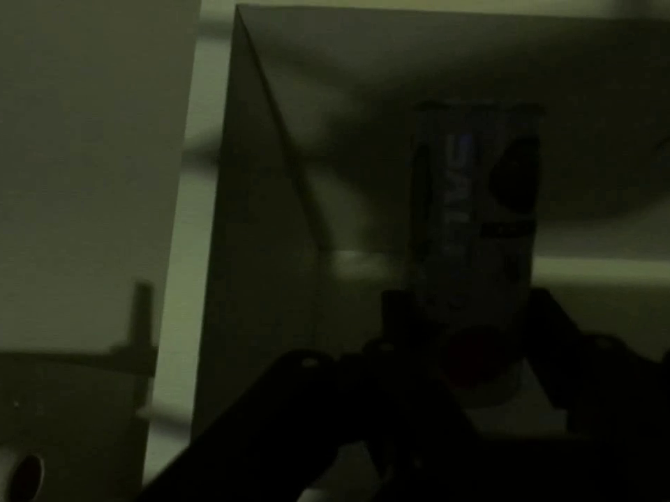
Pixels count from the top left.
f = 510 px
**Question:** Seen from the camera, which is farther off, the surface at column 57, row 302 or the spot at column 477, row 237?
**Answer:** The surface at column 57, row 302

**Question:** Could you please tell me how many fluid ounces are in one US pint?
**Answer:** There are 16 US fluid ounces in one US pint.

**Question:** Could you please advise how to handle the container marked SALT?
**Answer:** Please hold it firmly but gently, so that it isn't crushed and its contents don't spill.

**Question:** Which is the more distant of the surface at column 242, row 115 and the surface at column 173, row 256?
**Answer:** The surface at column 242, row 115

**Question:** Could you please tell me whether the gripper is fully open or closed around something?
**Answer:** The gripper is closed around a cylindrical container.

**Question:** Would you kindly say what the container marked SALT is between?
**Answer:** It is between the dark fingers of the gripper.

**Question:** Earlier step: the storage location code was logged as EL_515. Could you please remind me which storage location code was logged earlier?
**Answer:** The storage location code logged earlier was EL_515.

